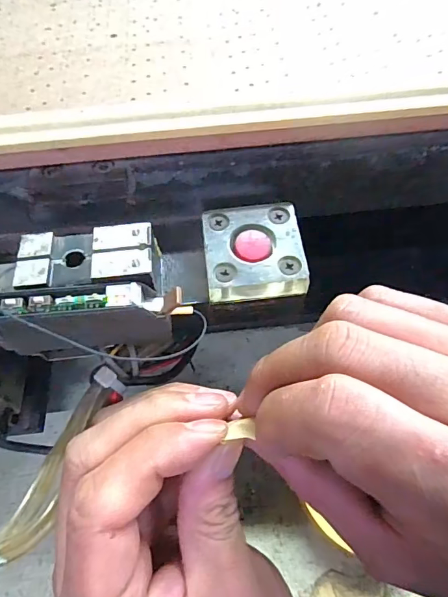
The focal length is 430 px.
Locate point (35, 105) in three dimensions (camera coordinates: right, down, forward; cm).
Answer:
(-7.9, -8.0, 18.0)

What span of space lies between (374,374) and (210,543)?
8.2 centimetres

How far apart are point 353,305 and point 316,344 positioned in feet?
0.079

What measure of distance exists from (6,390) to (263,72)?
7.67 inches

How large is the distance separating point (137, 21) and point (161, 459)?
205 mm

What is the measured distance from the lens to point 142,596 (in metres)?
0.137

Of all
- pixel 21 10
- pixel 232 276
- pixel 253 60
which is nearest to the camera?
pixel 232 276

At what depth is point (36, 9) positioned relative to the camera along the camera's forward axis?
0.223 meters

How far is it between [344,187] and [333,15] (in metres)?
0.091

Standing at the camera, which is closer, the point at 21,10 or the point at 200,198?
the point at 200,198

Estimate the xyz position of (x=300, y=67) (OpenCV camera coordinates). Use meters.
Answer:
(0.034, -0.102, 0.190)

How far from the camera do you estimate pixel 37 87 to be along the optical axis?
0.611 feet

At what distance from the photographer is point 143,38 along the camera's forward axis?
0.206m

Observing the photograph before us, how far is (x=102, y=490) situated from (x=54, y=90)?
0.528 feet

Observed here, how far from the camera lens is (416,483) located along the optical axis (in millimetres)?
103

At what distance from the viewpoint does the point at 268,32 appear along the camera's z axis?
0.206 m

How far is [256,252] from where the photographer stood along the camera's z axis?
0.177 meters

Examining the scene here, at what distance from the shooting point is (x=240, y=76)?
0.187 m

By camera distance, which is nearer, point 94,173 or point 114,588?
point 114,588

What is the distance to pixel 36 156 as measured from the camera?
0.173m

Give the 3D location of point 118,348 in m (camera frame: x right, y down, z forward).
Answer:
(-0.045, 0.021, 0.183)

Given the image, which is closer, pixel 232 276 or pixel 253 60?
pixel 232 276

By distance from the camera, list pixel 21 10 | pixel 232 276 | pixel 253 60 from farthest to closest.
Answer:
pixel 21 10
pixel 253 60
pixel 232 276
